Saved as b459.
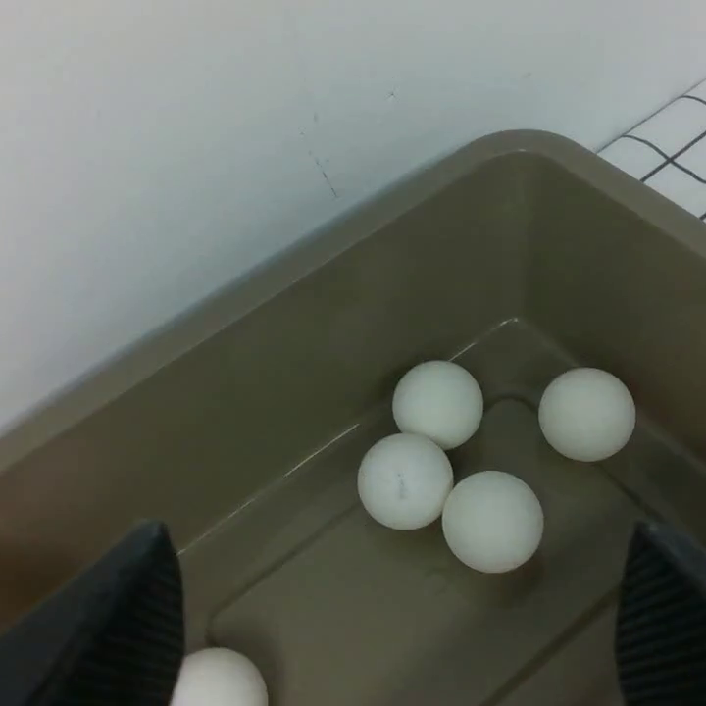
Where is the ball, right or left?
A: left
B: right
B

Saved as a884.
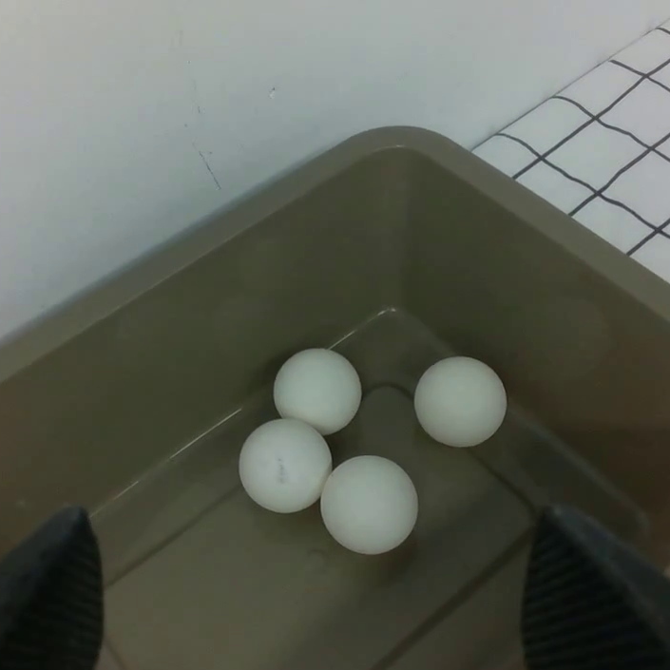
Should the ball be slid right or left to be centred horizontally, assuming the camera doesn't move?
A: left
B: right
A

